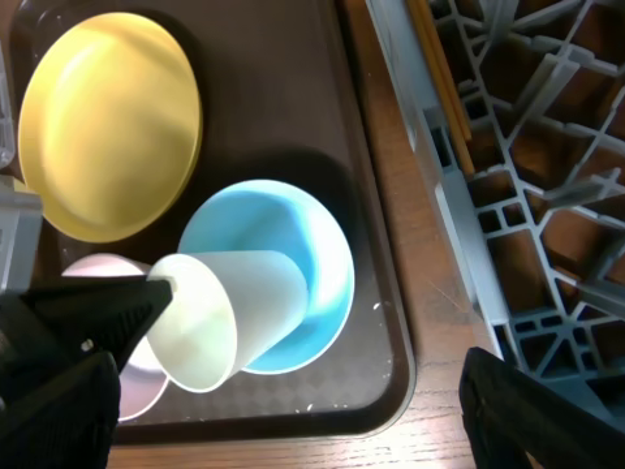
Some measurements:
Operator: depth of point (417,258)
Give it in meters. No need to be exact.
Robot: 0.28 m
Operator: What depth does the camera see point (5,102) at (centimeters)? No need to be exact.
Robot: 38 cm
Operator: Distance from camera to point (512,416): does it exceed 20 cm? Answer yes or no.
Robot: no
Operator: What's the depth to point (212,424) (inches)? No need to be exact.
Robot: 13 in
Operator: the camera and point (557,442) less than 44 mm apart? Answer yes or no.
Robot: no
